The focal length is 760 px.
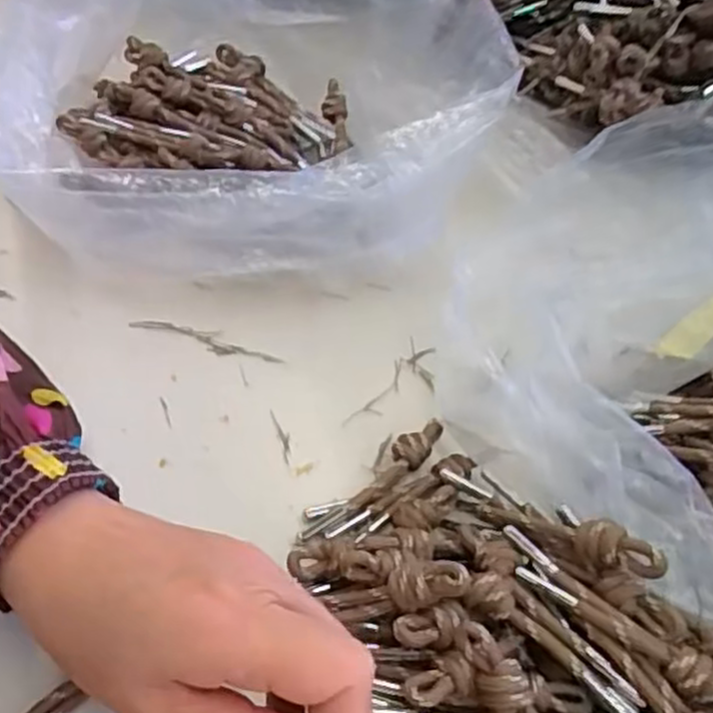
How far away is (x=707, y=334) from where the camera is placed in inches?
15.65

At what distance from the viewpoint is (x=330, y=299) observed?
43.4cm

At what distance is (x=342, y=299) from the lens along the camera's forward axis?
436 mm

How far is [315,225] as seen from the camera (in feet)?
1.301

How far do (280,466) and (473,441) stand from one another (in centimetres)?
8.7

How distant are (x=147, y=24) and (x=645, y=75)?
331 millimetres

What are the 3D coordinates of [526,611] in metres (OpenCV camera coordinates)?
(0.059, 0.094, 0.291)

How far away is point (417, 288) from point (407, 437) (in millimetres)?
119

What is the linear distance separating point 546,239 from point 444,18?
0.583ft

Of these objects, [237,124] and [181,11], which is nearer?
[237,124]

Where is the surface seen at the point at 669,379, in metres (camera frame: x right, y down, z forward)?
(0.140, 0.013, 0.397)

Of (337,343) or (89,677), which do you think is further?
(337,343)

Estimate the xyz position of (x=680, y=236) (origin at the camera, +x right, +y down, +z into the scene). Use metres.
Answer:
(0.147, -0.055, 0.409)

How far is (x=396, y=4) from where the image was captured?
0.507 m

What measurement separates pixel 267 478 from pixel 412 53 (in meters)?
0.317

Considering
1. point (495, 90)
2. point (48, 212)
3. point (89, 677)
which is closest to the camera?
point (89, 677)

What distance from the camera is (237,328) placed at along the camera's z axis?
39.9 centimetres

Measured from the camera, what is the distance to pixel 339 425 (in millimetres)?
373

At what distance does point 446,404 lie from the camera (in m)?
0.374

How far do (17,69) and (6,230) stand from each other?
0.285 feet

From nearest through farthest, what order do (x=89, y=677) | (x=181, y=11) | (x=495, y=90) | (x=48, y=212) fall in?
1. (x=89, y=677)
2. (x=48, y=212)
3. (x=495, y=90)
4. (x=181, y=11)

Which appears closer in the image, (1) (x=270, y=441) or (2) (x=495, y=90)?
(1) (x=270, y=441)

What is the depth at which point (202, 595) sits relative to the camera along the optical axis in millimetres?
198
